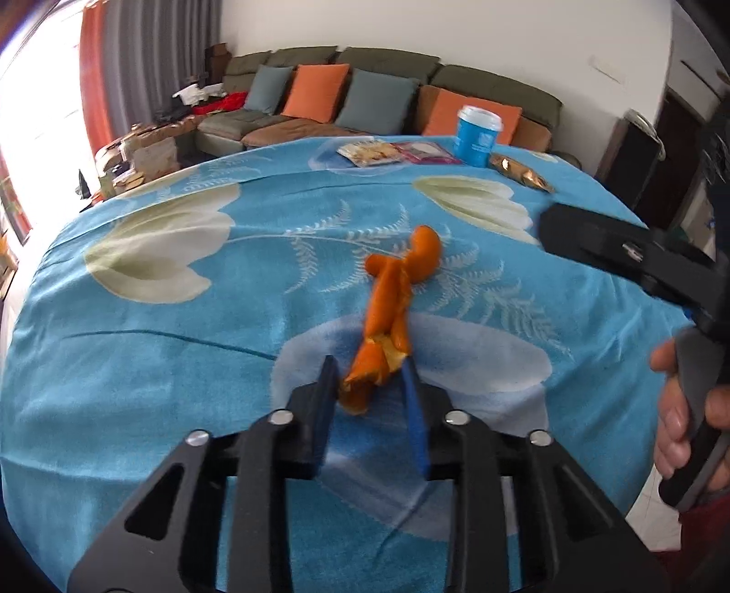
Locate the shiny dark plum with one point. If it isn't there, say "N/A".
N/A

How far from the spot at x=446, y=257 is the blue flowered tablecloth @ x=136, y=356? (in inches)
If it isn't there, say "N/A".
Going straight from the blue flowered tablecloth @ x=136, y=356 to the spot at x=446, y=257 covers 8.0 inches.

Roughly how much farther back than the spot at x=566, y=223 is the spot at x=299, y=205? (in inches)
Relative to the camera, the spot at x=299, y=205 is deeper than the spot at x=566, y=223 by 5.3 inches.

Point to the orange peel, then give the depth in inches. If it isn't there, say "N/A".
x=388, y=314, 5.5 inches

